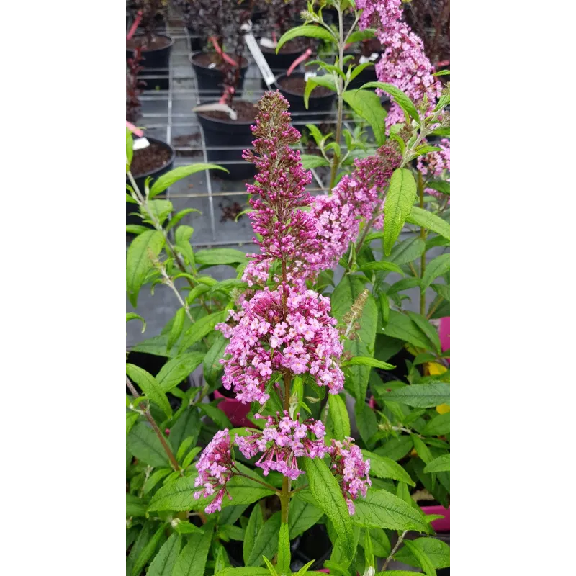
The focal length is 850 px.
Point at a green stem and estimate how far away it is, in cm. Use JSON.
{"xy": [285, 480], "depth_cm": 62.3}
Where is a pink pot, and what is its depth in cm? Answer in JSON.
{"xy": [235, 411], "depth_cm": 75.7}
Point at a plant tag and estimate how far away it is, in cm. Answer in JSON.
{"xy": [258, 55], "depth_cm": 113.8}
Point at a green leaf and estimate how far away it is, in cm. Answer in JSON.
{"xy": [363, 333], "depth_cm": 70.8}
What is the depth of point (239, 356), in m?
0.546
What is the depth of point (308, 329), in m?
0.539
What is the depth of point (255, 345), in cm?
54.8
